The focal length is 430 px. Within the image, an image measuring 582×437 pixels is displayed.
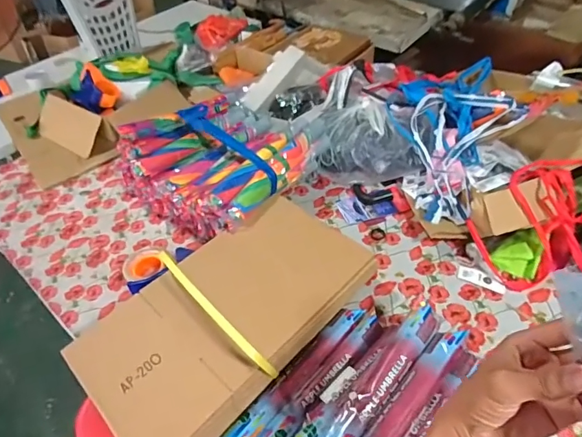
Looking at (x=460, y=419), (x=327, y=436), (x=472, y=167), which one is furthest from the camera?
(x=472, y=167)

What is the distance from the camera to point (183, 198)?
0.960m

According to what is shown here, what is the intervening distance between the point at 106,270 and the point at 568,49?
8.223 feet

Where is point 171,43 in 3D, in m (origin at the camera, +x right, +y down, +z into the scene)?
(-0.485, -0.708, 1.707)

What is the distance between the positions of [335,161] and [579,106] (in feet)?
1.988

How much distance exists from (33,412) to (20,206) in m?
0.811

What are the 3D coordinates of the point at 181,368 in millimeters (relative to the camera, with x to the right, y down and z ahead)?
(-179, 243, 706)

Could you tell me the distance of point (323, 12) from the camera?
1.663 m

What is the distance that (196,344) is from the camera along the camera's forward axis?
72.7 cm

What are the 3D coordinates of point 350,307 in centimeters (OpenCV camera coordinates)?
(11.6, 17.5, 86.6)

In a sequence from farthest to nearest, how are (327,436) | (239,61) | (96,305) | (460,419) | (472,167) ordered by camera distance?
(239,61) > (472,167) > (96,305) > (327,436) > (460,419)

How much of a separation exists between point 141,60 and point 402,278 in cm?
105.0

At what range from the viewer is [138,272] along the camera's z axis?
89.9 centimetres

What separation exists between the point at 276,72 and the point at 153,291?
74.8 cm

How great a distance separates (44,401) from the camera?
1503 millimetres

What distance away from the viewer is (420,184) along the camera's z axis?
3.455 ft

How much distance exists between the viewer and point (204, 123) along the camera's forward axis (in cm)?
103.2

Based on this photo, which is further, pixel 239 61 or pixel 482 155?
pixel 239 61

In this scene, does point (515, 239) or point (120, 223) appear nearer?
point (515, 239)

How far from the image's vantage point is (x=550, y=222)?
873 millimetres

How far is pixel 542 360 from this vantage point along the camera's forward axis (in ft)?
1.248

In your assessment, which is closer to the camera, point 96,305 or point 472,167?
point 96,305

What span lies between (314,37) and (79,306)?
111.8cm
